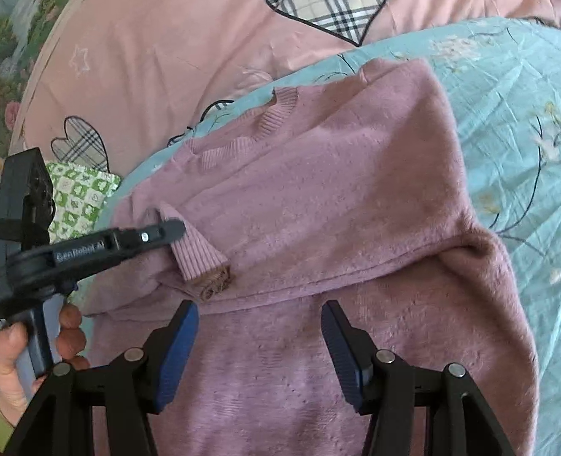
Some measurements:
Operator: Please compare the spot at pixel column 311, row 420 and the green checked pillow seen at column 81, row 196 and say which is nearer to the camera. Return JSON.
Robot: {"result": "spot at pixel column 311, row 420"}
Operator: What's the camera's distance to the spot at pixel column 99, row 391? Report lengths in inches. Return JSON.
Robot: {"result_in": 2.1}
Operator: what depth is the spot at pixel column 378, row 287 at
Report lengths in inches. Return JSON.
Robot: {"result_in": 6.0}
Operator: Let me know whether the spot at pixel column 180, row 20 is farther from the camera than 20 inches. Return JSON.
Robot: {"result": false}
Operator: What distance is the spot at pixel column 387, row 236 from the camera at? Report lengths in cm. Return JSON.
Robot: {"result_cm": 16.0}
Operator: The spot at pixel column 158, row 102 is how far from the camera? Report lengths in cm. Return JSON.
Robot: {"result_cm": 36.2}
